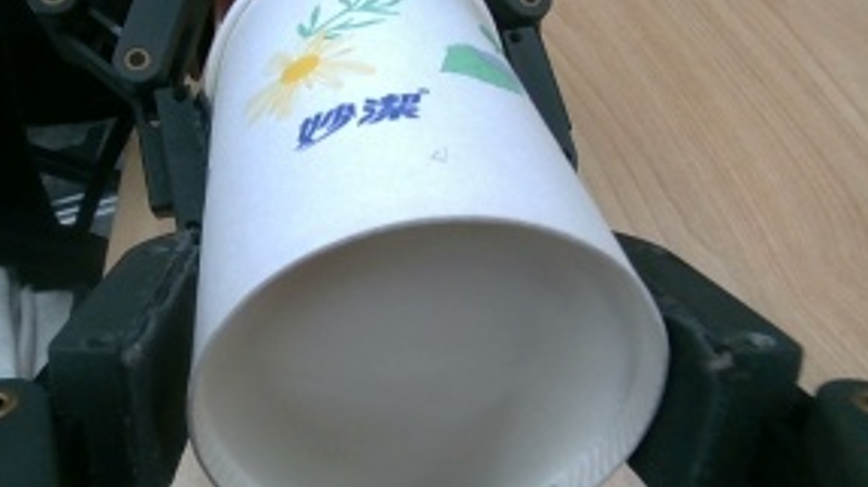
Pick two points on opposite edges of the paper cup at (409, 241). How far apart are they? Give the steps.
Actual span: about 4.7 cm
Edges: (194, 364), (560, 157)
Span in pixels = sqrt((560 - 194)^2 + (364 - 157)^2) = 420 px
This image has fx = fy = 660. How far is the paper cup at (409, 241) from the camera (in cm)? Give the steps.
Depth = focal length * actual span / span in pixels = 660 * 4.7 / 420 = 7.4 cm
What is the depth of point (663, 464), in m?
0.077
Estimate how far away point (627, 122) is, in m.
0.293
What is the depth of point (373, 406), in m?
0.075
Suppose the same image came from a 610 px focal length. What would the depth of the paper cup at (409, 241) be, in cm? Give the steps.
Depth = focal length * actual span / span in pixels = 610 * 4.7 / 420 = 6.8 cm
